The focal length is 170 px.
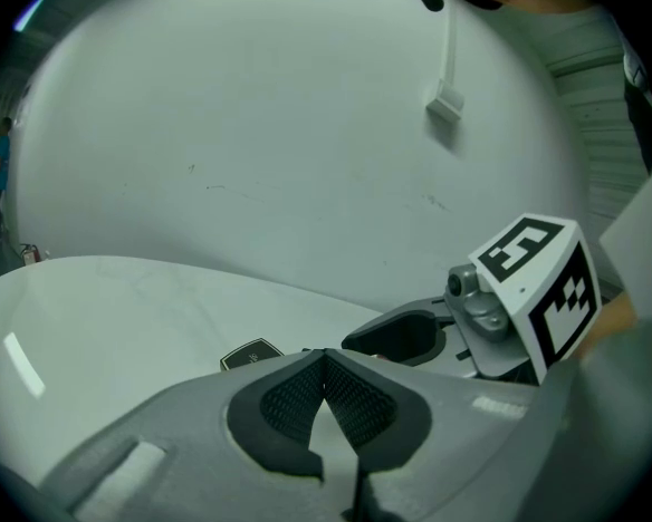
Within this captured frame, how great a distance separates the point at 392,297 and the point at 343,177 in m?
0.33

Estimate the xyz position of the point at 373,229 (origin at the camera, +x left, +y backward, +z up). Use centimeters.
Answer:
(-11.2, -38.7, 7.6)

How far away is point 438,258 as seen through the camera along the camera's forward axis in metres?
0.42

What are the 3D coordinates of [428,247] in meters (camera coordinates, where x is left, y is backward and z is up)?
(-0.273, -0.411, 0.039)

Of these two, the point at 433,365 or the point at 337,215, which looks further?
the point at 337,215

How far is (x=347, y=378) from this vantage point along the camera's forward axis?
0.08m

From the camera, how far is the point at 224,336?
0.669 ft

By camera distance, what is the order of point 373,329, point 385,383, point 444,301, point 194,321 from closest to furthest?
point 385,383, point 444,301, point 373,329, point 194,321

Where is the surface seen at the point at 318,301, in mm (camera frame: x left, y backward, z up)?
(17, -382, -94)

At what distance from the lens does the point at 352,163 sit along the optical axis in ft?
1.12

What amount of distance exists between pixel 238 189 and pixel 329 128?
240mm

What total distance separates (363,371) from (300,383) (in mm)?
33

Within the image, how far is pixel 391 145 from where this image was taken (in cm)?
33.4

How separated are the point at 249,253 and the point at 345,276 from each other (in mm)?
238

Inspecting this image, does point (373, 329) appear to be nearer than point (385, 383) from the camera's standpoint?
No

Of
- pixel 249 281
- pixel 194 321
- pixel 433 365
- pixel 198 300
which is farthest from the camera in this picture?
pixel 249 281

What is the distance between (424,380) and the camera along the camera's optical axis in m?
0.06

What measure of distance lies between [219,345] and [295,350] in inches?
4.16

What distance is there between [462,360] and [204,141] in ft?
1.78

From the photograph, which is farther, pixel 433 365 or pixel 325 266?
pixel 325 266

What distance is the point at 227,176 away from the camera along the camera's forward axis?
0.33 metres

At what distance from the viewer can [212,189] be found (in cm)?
33.1

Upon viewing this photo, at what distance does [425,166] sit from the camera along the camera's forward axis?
35.1 cm
